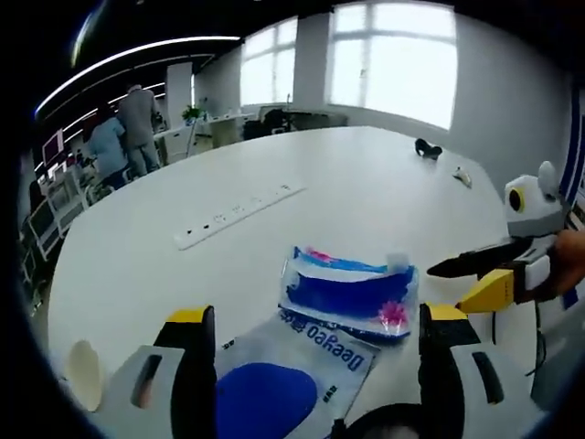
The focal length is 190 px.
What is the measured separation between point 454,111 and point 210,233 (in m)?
2.41

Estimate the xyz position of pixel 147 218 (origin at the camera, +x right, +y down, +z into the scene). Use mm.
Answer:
(-372, -18, 322)

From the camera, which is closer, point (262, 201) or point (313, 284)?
point (313, 284)

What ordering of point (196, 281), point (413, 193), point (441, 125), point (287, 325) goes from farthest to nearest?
1. point (441, 125)
2. point (413, 193)
3. point (196, 281)
4. point (287, 325)

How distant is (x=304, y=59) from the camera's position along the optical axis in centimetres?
215.8

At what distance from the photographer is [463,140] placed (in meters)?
1.48

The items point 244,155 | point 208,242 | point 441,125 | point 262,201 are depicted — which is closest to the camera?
point 208,242

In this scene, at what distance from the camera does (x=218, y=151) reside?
72.5 centimetres

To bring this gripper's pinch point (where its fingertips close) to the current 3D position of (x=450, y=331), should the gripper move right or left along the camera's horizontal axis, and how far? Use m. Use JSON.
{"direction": "right", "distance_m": 0.068}

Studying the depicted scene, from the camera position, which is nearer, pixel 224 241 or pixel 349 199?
pixel 224 241

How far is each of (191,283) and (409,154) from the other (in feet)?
3.24

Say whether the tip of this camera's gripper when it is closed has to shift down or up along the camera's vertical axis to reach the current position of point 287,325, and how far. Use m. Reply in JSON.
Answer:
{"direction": "down", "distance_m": 0.046}

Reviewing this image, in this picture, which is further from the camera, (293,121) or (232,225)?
(293,121)

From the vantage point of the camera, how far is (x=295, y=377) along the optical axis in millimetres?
129

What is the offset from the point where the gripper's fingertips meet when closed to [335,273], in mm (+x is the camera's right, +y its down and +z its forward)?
(24, -6, 51)

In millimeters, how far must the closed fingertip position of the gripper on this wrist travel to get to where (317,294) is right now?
51

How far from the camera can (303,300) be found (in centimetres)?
17.4

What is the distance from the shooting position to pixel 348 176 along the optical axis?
19.95 inches

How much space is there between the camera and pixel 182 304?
18.4 centimetres

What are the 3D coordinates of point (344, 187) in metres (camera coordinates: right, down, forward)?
(0.077, -0.090, 0.450)

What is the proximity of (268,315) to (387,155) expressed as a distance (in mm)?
786

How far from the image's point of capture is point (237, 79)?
10.384 feet

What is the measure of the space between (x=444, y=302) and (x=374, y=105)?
253.8 centimetres

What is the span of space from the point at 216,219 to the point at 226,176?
0.726 feet

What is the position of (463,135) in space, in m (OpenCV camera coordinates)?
(1.669, -0.987, 1.456)

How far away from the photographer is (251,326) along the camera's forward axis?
0.582 feet

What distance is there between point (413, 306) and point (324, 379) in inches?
4.33
